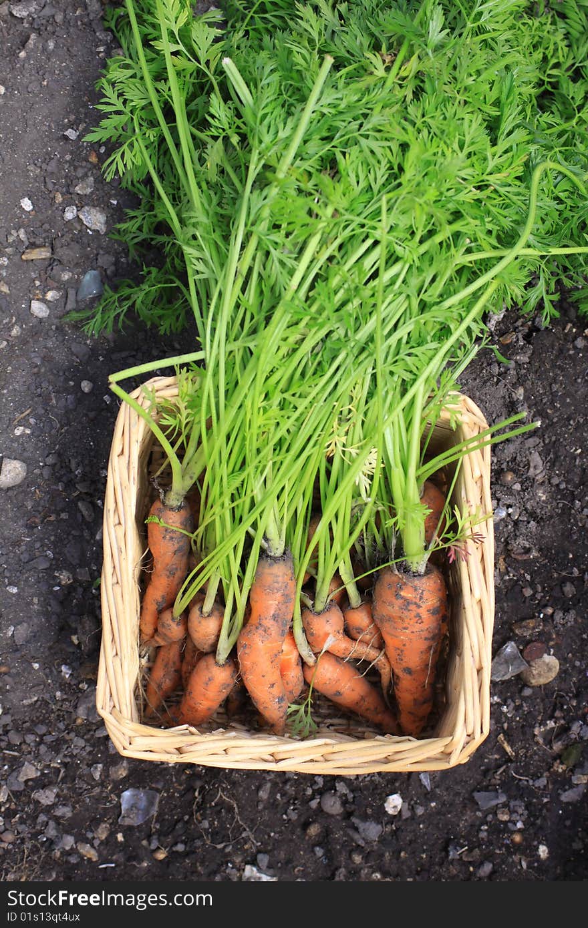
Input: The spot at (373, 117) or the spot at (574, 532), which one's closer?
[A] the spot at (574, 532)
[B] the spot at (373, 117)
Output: B
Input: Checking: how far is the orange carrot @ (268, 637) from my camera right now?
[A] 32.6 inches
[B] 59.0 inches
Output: A
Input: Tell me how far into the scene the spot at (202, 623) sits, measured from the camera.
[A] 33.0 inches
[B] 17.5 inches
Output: A
